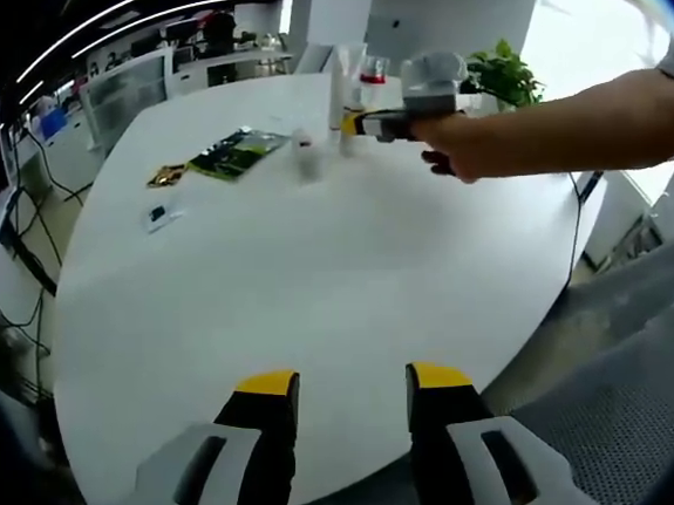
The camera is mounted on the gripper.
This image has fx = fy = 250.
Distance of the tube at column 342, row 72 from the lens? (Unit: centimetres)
29.8 centimetres

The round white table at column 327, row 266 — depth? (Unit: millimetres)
238 millimetres

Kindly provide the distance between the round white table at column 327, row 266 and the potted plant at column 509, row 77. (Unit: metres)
1.037 metres

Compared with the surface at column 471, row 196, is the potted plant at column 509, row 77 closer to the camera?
no

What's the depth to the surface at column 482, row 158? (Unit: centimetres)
19.4 centimetres

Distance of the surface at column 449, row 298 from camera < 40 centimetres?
yes

